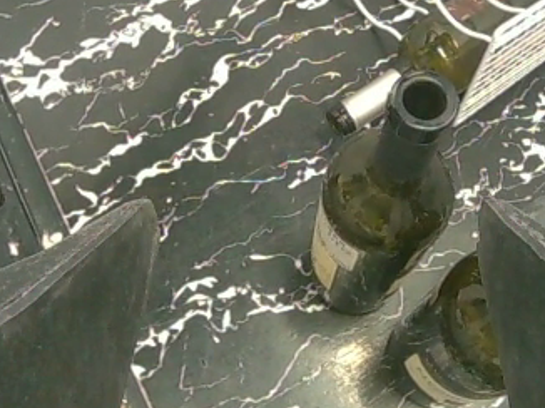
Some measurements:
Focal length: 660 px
Q: Does the wine bottle near x=433, y=45 lie left or right of the jaws?
A: The wine bottle near x=433, y=45? right.
Q: Is the label near x=418, y=373 positioned less than 17 in from the arm's fingertips? (yes/no)
A: Yes
Q: How far must the jaws travel forward to reach the level of the wine bottle near x=433, y=45?
A: Looks like 13.1 in.
